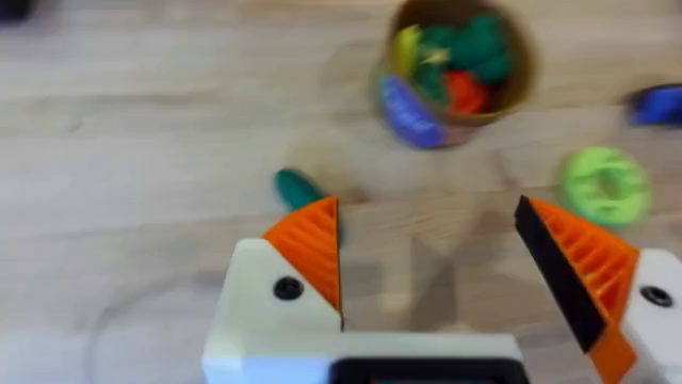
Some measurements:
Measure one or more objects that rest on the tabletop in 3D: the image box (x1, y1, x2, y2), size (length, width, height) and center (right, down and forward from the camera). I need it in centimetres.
1. lime green ring: [561, 147, 651, 228]; [9.5, 8.9, 2.4]; [28.5, -0.3, 43.1] cm

